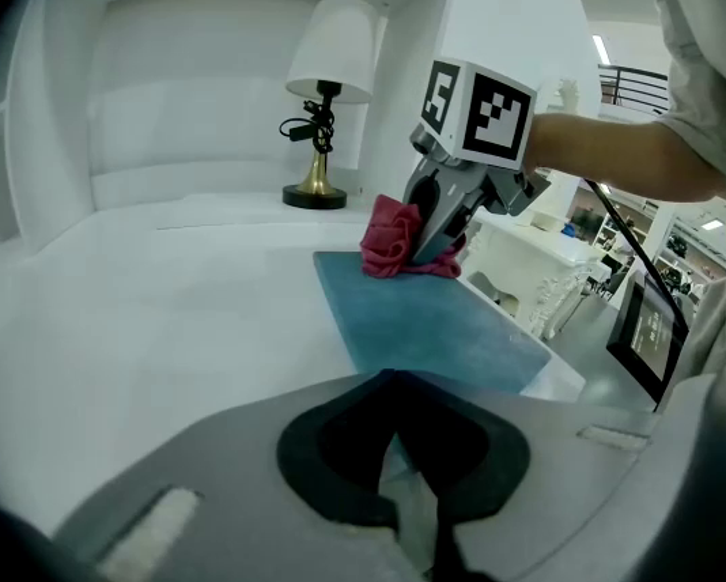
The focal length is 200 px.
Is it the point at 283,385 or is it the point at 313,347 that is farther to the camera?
the point at 313,347

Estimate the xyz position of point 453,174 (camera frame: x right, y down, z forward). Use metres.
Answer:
(0.077, -0.102, 0.151)

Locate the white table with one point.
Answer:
[147, 321]

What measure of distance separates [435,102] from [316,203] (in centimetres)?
27.4

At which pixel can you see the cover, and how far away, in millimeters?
[431,321], 158 millimeters

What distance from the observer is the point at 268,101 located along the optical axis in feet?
1.09

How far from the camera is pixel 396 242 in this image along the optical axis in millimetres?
195

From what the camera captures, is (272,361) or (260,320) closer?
(272,361)

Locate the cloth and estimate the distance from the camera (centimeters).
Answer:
(397, 241), 19.5 centimeters

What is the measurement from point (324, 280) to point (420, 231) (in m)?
0.11

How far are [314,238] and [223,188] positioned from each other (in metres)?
0.31

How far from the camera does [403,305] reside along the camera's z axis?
173 mm

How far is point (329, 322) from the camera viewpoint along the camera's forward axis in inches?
6.17

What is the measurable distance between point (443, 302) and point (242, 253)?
0.23 metres

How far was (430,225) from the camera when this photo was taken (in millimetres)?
180

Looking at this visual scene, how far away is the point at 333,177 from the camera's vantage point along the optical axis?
477 mm

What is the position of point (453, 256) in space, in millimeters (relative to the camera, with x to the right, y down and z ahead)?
(108, -41, 227)

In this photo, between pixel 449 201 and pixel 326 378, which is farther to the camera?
pixel 449 201

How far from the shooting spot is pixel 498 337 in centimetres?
14.7

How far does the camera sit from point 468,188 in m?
0.14
